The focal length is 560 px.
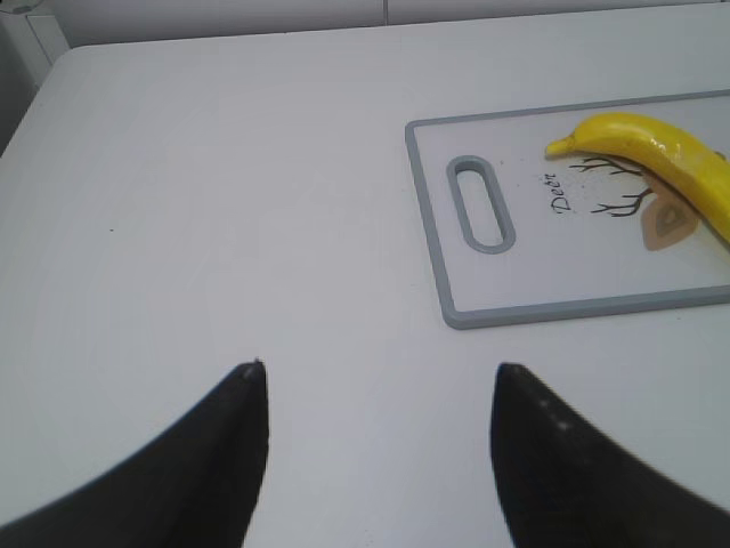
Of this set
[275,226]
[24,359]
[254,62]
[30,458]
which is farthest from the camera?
[254,62]

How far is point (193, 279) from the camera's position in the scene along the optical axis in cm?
43.1

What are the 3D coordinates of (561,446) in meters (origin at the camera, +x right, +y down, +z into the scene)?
(0.029, 0.028, 0.084)

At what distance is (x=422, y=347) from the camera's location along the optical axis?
383 millimetres

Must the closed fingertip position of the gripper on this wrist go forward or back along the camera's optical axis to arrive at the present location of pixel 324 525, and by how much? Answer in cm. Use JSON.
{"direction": "forward", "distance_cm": 19.5}

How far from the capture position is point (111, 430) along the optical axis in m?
0.356

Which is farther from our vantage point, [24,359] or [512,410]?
[24,359]

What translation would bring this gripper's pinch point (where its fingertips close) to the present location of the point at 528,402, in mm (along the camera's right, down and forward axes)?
(26, -7, -22)

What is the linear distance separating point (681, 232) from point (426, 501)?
0.927ft

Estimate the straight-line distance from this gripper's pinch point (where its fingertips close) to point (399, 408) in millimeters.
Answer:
245

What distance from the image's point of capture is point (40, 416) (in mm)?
365

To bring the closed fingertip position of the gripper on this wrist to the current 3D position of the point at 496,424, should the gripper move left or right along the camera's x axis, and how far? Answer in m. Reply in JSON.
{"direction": "right", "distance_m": 0.024}

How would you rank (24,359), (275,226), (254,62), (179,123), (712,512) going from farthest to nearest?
(254,62)
(179,123)
(275,226)
(24,359)
(712,512)

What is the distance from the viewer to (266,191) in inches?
19.31

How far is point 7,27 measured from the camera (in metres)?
0.655

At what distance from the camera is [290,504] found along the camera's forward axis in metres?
0.323

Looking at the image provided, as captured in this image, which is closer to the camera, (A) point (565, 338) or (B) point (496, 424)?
(B) point (496, 424)

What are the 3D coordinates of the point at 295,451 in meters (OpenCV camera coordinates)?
(-0.044, 0.118, 0.342)

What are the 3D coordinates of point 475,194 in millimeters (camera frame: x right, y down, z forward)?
(90, -53, 472)

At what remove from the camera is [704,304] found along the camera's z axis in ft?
1.296

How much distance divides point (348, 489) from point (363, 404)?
0.052 meters

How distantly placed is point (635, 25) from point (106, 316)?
0.614 meters

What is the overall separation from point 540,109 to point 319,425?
1.189 ft

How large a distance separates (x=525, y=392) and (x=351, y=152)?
435mm

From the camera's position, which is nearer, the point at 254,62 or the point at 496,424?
the point at 496,424

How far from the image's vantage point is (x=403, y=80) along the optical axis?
0.586 meters

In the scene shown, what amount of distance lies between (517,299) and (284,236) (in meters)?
0.189
